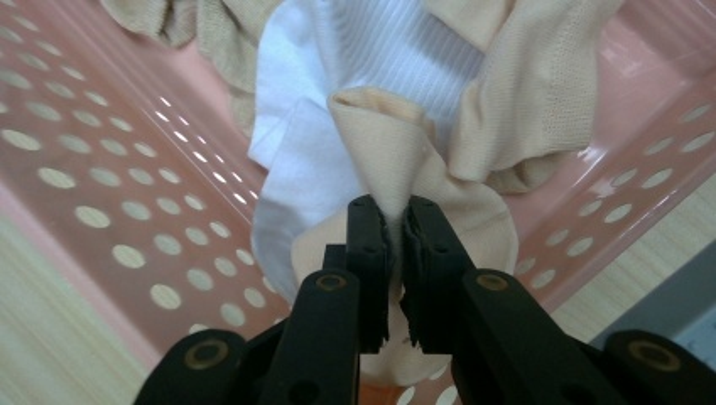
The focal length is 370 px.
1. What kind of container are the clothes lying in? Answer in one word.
Basket
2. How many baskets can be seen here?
There is one basket.
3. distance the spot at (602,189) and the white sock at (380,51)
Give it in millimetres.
95 mm
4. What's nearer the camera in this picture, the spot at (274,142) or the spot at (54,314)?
the spot at (274,142)
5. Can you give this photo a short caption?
Gripper pinching a beige sock
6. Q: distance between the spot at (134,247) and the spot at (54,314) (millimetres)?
127 mm
